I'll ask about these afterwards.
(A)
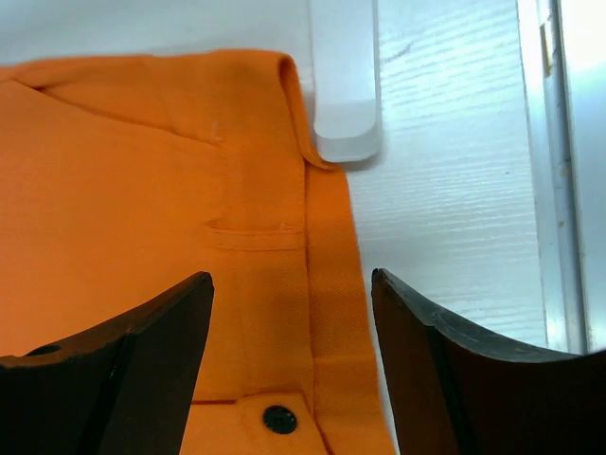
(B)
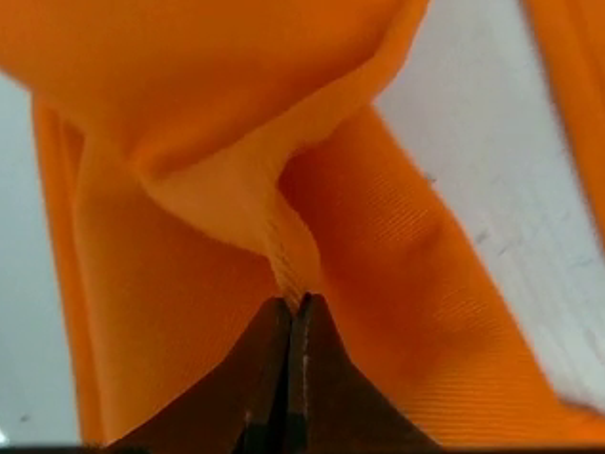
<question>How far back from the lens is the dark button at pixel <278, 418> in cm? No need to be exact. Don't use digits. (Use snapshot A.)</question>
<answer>twenty-one centimetres</answer>
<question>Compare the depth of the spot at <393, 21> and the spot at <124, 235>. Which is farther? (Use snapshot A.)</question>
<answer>the spot at <124, 235></answer>
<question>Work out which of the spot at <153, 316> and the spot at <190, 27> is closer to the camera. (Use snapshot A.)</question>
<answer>the spot at <153, 316></answer>
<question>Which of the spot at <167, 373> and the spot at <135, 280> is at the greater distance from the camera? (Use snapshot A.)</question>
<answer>the spot at <135, 280></answer>
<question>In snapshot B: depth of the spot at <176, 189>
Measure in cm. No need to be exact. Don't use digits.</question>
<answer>twenty centimetres</answer>
